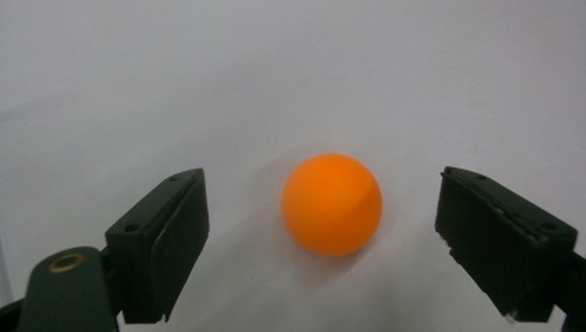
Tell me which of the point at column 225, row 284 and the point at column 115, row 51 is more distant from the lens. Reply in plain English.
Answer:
That's the point at column 115, row 51.
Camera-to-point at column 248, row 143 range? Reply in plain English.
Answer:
I'd estimate 151 mm.
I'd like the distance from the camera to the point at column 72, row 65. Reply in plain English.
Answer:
Its depth is about 163 mm.
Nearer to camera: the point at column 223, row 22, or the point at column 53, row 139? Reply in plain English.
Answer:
The point at column 53, row 139 is closer to the camera.
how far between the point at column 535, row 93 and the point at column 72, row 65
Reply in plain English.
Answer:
~270 mm
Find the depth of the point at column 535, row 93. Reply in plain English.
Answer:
Close to 181 mm.
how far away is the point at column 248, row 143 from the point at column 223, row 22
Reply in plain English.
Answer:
Close to 88 mm.
